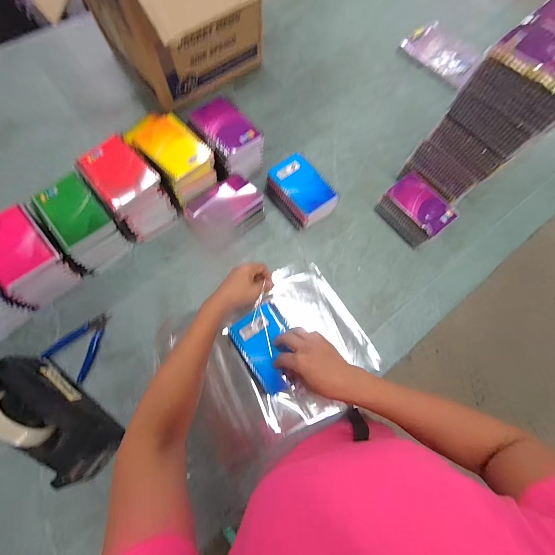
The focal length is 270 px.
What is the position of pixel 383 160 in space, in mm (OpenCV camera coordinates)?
(251, -278, 644)

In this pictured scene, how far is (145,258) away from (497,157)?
0.66 metres

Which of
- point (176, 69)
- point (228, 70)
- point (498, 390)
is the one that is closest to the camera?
point (176, 69)

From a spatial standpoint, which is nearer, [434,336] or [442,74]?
[442,74]

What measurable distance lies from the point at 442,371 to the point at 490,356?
502 mm

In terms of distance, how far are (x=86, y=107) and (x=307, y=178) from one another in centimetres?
62.9

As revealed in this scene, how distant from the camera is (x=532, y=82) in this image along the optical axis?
1.178ft

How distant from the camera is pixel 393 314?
0.53 meters

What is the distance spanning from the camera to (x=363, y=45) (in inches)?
31.51

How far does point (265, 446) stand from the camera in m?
0.46

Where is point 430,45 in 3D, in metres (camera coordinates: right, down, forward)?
(0.438, -0.664, 0.776)

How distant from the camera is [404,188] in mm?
543

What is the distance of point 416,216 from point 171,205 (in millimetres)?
488

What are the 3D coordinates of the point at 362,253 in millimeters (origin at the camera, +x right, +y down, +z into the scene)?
(178, -51, 570)

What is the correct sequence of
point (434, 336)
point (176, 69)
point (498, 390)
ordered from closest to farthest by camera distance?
point (176, 69) < point (434, 336) < point (498, 390)

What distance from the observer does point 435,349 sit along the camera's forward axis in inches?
54.12

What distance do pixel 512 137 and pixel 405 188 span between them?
168mm

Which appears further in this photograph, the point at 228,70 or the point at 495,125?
the point at 228,70

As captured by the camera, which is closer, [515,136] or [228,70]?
[515,136]

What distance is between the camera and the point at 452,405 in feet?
1.10

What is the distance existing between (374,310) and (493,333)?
1.54 metres

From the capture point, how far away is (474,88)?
41.2cm

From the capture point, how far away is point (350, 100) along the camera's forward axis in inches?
28.51
